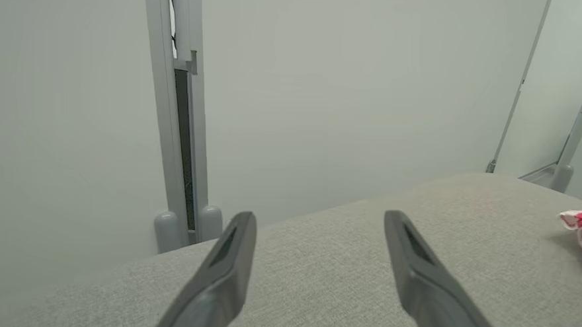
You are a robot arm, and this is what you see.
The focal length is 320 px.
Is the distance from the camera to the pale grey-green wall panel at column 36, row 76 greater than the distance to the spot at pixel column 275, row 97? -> No
